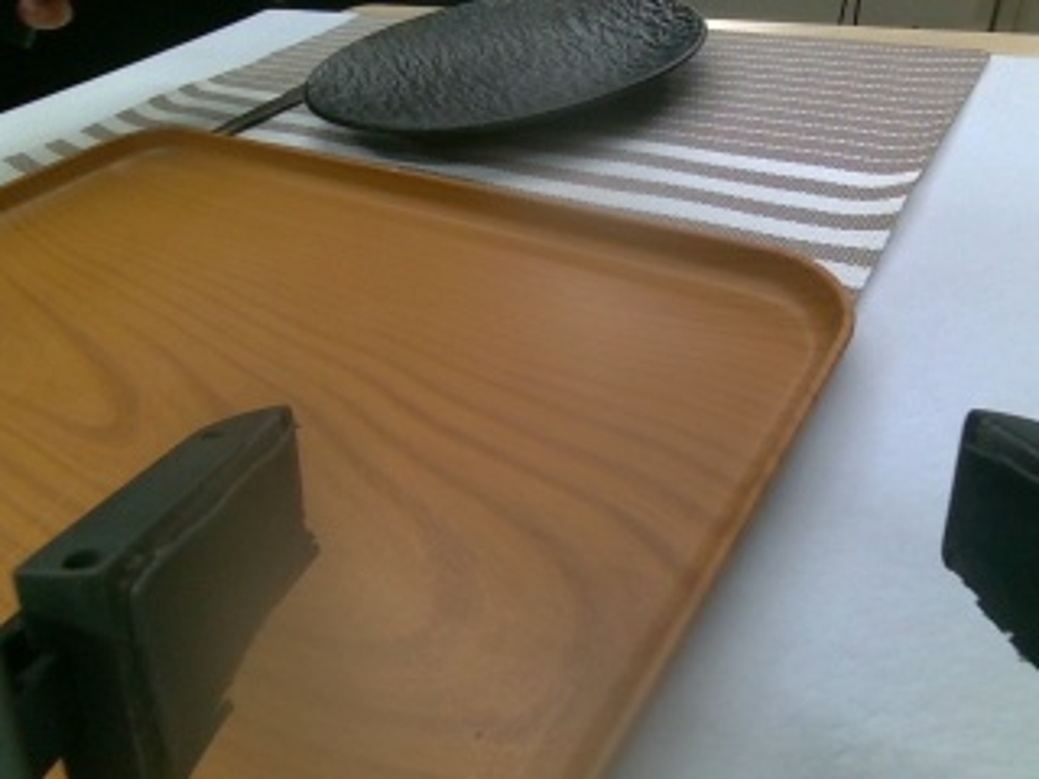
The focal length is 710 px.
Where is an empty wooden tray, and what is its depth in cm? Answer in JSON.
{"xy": [362, 371], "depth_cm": 21.1}
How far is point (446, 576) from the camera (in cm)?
15.6
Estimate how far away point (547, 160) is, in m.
0.306
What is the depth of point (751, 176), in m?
0.273
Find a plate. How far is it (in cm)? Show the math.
Position in the image: (501, 53)
Edges: (308, 79), (696, 49)
Size in the image = sqrt((696 - 308)^2 + (79 - 49)^2) = 389 px
Real size ≈ 20.4 cm
Depth = focal length * real size / size in the image = 710 * 20.4 / 389 = 37.2 cm
